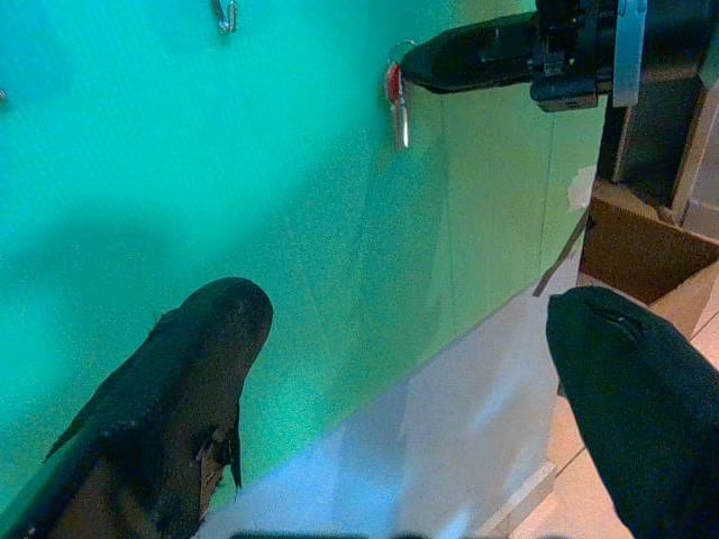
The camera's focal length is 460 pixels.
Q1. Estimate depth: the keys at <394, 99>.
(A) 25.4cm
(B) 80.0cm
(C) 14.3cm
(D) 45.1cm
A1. A

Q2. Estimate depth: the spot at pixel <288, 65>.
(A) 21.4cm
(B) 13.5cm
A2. A

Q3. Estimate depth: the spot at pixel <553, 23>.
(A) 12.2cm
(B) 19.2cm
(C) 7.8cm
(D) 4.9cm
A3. B

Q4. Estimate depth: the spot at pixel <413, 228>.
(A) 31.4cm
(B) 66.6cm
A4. A

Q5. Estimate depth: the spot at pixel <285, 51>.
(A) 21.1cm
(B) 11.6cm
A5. A

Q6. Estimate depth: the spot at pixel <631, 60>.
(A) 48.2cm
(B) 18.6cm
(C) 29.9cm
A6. B

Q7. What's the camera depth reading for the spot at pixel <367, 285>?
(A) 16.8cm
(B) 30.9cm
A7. B

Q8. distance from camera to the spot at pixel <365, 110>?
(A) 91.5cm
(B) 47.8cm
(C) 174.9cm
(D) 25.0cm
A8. D

